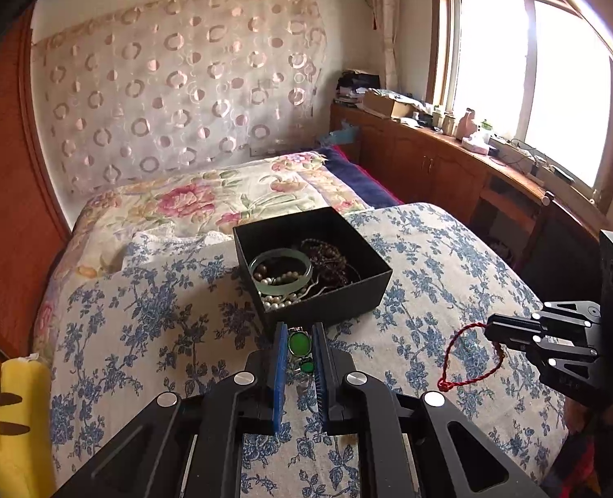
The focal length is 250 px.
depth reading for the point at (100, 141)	129.8 cm
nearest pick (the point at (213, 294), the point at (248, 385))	The point at (248, 385)
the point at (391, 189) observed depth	170.9 cm
